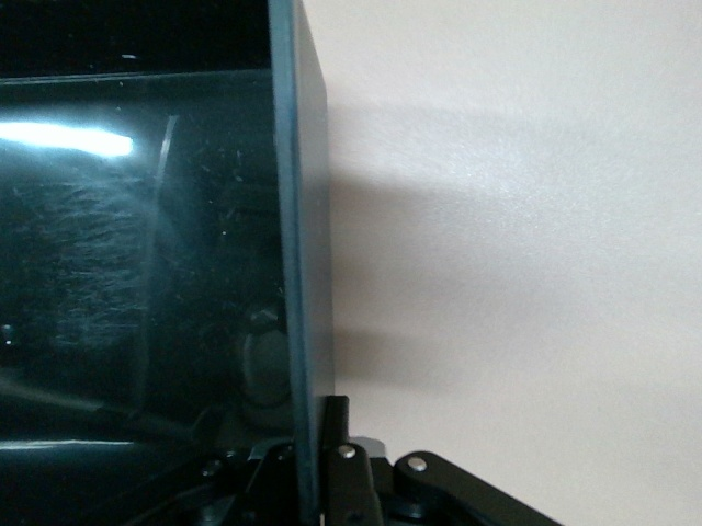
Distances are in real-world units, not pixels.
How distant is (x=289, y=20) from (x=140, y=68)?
6.14 inches

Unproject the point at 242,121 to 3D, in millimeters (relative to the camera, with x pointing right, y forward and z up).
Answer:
(-55, 211, 72)

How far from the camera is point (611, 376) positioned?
0.707 feet

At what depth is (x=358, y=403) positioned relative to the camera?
231 mm

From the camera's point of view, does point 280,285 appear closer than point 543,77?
No

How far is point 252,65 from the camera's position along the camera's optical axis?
199mm

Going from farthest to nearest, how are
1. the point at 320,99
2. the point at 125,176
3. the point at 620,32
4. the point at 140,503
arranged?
1. the point at 125,176
2. the point at 620,32
3. the point at 320,99
4. the point at 140,503

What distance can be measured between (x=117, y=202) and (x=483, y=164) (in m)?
0.190

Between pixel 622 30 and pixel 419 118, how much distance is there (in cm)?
9.6

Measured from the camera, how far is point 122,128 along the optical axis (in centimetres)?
21.7

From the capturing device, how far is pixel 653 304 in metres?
0.207

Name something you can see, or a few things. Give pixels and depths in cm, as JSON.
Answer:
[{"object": "box", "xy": [132, 219], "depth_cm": 22.6}]

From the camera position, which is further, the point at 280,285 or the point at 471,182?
the point at 280,285

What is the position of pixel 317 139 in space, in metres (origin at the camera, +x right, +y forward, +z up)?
(-0.012, 0.141, 0.042)

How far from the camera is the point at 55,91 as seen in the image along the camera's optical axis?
215mm

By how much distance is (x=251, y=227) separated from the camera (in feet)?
0.730

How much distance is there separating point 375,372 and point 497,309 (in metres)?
0.071

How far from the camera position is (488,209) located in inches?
8.13
